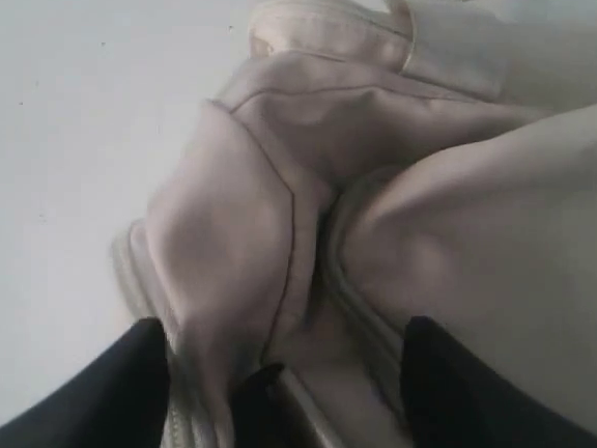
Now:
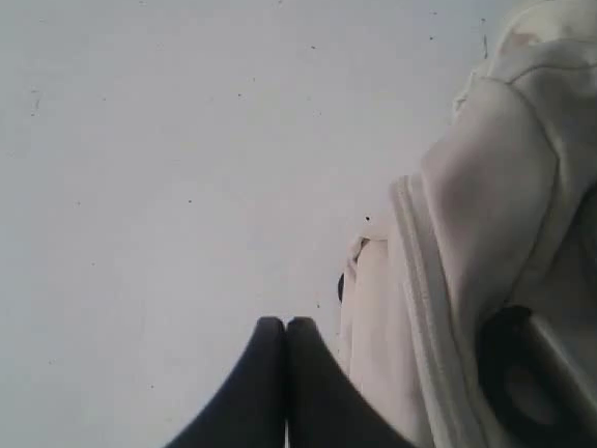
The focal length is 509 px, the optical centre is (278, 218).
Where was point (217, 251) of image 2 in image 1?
[17, 291]
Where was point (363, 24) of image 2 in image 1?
[161, 17]
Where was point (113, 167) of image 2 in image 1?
out of view
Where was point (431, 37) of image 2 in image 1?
[235, 30]
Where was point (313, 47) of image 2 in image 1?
[108, 45]
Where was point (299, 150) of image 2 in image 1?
[104, 164]
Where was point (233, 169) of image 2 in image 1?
[28, 193]
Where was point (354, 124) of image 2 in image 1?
[164, 129]
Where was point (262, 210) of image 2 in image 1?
[68, 235]
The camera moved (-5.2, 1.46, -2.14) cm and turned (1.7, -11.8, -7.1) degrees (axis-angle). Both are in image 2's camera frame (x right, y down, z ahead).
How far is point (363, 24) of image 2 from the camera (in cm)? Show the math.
Match in image 1: (161, 17)
Lens distortion: small
Without the rotation = (161, 17) rotated by (-1.7, 11.8, 7.1) degrees = (292, 32)
Disparity in x = 292 - 363 = -71 px
Pixels from centre = 292 - 278 = 14 px
Depth = (focal length * move right - pixels from centre * move ahead) / disparity = (509 * (-5.2) - 14 * (-2.14)) / (-71) = (-2646.8 - (-29.96)) / (-71) = -2616.84 / (-71) = 36.9 cm
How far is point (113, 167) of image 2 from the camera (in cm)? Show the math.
Match in image 1: out of view, so can't triangulate
Depth ≈ 37.7 cm
